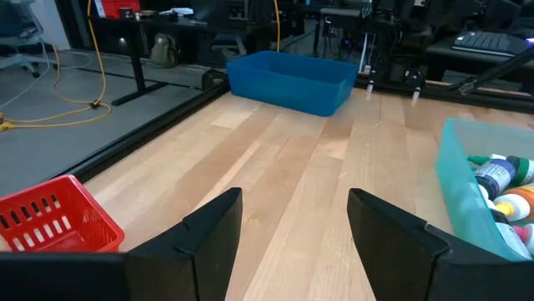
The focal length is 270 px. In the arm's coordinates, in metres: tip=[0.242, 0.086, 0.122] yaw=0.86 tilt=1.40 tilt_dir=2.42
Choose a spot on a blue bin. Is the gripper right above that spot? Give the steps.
Blue bin: at (304, 84)
Where the gripper would land: below the picture
Offset right in the picture ≈ 0.059 m
Offset up in the picture ≈ 0.424 m
Picture right, in the arm's axes = (cos(yaw), sin(yaw)) = (cos(0.86), sin(0.86)) = (0.652, 0.758)
Picture up, in the arm's axes = (-sin(yaw), cos(yaw)) = (-0.758, 0.652)
Move = offset right · picture right + offset up · picture up = 0.059 · (0.652, 0.758) + 0.424 · (-0.758, 0.652) = (-0.283, 0.321) m
New position = tip + move = (0.242, 0.086) + (-0.283, 0.321) = (-0.041, 0.407) m
Length of the move = √((-0.283)² + 0.321²) = 0.428 m
Lined up (within 0.02 m)? 0.428 ≥ 0.02, so no
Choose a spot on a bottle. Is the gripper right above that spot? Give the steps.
Bottle: at (496, 172)
Where the gripper would land: below the picture
Offset right in the picture ≈ 0.274 m
Offset up in the picture ≈ 0.188 m
Picture right, in the arm's axes = (cos(yaw), sin(yaw)) = (cos(0.86), sin(0.86)) = (0.652, 0.758)
Picture up, in the arm's axes = (-sin(yaw), cos(yaw)) = (-0.758, 0.652)
Move = offset right · picture right + offset up · picture up = 0.274 · (0.652, 0.758) + 0.188 · (-0.758, 0.652) = (0.036, 0.330) m
New position = tip + move = (0.242, 0.086) + (0.036, 0.330) = (0.278, 0.416) m
Length of the move = √(0.036² + 0.330²) = 0.332 m
Lined up (within 0.02 m)? 0.332 ≥ 0.02, so no
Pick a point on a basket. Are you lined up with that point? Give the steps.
Basket: at (54, 220)
Where the gripper would land: below the picture
Offset right in the picture ≈ -0.192 m
Offset up in the picture ≈ 0.087 m
Picture right, in the arm's axes = (cos(yaw), sin(yaw)) = (cos(0.86), sin(0.86)) = (0.652, 0.758)
Picture up, in the arm's axes = (-sin(yaw), cos(yaw)) = (-0.758, 0.652)
Move = offset right · picture right + offset up · picture up = -0.192 · (0.652, 0.758) + 0.087 · (-0.758, 0.652) = (-0.191, -0.089) m
New position = tip + move = (0.242, 0.086) + (-0.191, -0.089) = (0.051, -0.003) m
Length of the move = √((-0.191)² + (-0.089)²) = 0.211 m
Lined up (within 0.02 m)? 0.211 ≥ 0.02, so no
